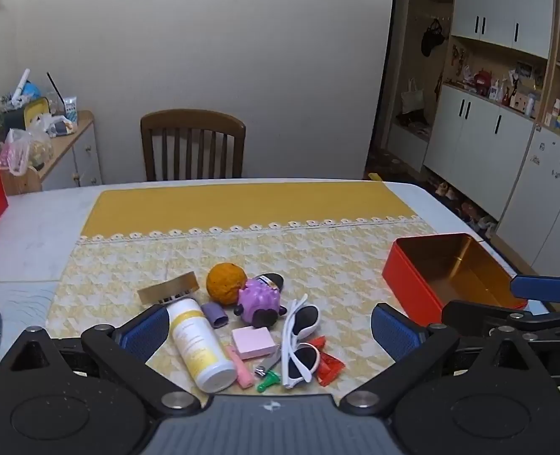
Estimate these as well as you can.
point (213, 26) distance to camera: 1.03 m
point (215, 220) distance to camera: 0.56 m
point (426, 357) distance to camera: 0.07 m
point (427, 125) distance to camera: 2.79 m
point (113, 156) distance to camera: 1.19 m
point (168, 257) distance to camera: 0.46 m
